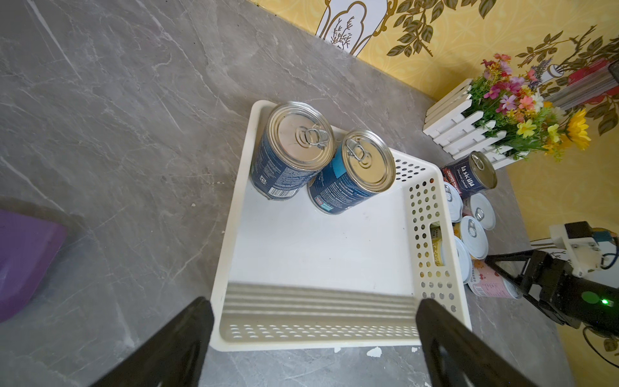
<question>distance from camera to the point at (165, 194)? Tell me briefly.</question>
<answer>0.273 m.</answer>
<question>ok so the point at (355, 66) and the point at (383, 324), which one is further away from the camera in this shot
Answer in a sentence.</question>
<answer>The point at (355, 66), it's more distant.</answer>
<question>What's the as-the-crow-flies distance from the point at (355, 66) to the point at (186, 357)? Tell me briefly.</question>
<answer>Looks like 0.587 m.</answer>
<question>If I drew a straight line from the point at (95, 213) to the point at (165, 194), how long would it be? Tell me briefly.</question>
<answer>About 0.068 m.</answer>
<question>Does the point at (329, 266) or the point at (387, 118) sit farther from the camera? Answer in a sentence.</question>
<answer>The point at (387, 118) is further.</answer>
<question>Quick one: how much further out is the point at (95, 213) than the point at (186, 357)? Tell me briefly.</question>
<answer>Around 0.157 m deeper.</answer>
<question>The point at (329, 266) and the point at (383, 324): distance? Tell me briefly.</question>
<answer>roughly 0.120 m</answer>
